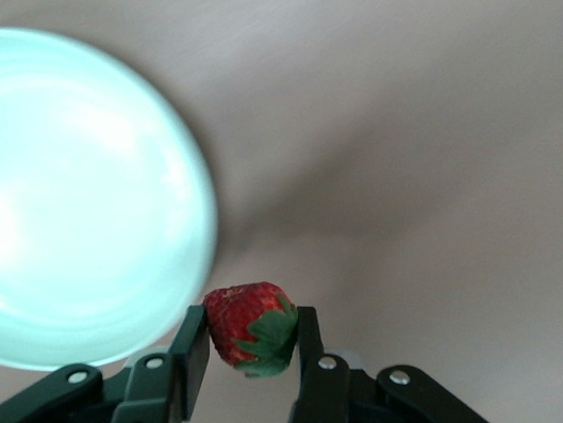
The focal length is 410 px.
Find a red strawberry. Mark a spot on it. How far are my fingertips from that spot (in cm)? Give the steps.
Where the fingertips would meet: at (250, 330), depth ≈ 16.4 cm
Red strawberry: at (248, 325), depth ≈ 14.1 cm
Ahead = object depth − fingertip depth = 14.1 − 16.4 = -2.3 cm
Right of the fingertips ≈ 0.1 cm
Down from the fingertips ≈ -1.1 cm
Distance = √(ahead² + right² + down²) = √((-2.3)² + 0.1² + (-1.1)²) = 2.6 cm
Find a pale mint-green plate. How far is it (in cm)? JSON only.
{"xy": [50, 202], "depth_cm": 24.5}
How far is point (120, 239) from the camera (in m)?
0.251
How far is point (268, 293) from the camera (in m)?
0.149
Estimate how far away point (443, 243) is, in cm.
25.6
